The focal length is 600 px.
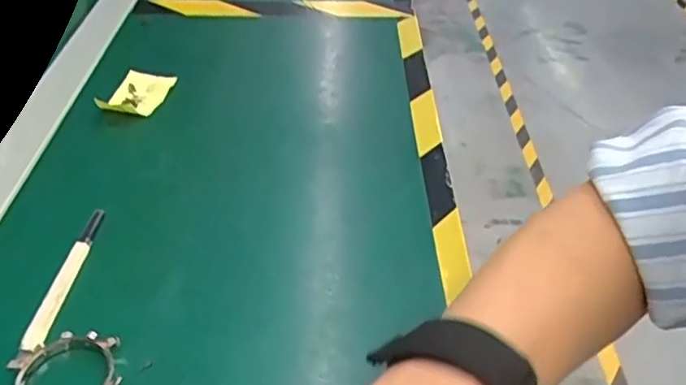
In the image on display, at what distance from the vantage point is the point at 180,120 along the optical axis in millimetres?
663

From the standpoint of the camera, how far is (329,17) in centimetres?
65.3

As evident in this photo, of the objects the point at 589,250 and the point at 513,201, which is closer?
the point at 589,250

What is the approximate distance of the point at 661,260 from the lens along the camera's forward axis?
0.26 m

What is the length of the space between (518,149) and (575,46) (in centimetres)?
79.4

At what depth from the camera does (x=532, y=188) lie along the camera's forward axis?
159.3 centimetres

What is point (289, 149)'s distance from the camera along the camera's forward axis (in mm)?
681

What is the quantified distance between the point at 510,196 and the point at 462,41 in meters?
1.02

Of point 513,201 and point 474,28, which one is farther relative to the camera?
point 474,28

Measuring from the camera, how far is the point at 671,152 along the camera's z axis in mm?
265

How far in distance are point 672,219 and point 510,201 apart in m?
1.31

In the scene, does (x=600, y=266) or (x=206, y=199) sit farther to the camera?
(x=206, y=199)

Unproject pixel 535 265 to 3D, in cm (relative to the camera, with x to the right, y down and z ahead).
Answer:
(8.7, 3.3, 27.1)

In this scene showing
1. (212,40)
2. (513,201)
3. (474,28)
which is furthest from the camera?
(474,28)

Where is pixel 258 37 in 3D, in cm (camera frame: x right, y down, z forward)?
(-9.3, -17.0, 65.9)

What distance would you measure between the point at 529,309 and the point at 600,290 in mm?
32

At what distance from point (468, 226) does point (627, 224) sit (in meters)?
1.23

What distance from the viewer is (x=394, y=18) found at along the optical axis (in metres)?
0.63

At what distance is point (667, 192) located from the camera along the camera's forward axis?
0.26m

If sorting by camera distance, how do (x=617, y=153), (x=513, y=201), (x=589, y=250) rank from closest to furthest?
1. (x=589, y=250)
2. (x=617, y=153)
3. (x=513, y=201)

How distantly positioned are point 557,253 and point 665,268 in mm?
45

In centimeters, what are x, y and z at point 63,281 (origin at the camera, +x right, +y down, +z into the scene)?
(-16.1, 5.1, 34.7)

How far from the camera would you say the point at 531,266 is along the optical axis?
0.27 meters
